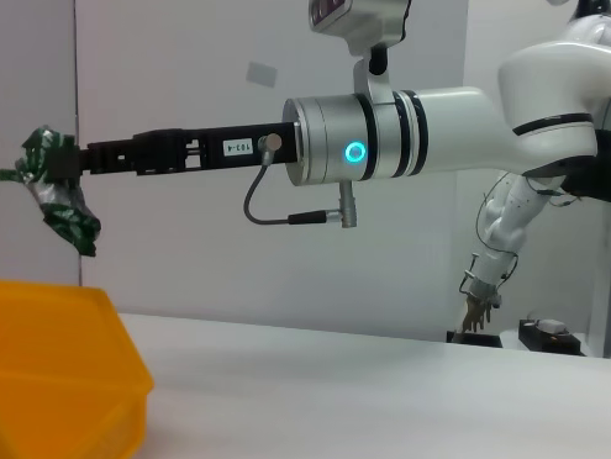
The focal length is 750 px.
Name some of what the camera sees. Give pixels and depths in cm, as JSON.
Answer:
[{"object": "yellow trash can", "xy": [26, 388], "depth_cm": 50.9}]

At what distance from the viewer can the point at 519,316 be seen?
2.567 metres

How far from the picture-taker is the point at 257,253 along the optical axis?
2.631ft

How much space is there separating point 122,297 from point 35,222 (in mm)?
122

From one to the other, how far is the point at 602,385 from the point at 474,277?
4.420 ft

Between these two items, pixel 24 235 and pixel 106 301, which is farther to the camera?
pixel 24 235

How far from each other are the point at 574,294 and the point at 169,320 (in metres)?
2.001

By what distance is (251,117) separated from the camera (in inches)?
30.43

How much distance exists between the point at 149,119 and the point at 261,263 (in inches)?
7.53

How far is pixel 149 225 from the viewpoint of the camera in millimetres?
817

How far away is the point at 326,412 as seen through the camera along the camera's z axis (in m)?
0.601

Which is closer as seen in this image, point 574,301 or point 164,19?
point 164,19

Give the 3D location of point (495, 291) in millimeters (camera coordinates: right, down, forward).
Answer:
(504, 166, 1991)

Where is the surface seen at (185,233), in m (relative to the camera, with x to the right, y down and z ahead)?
(-0.128, 0.005, 0.812)

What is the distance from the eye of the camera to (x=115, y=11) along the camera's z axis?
77.1 cm

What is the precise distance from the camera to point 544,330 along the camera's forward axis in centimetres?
208.7

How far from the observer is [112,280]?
2.747 feet
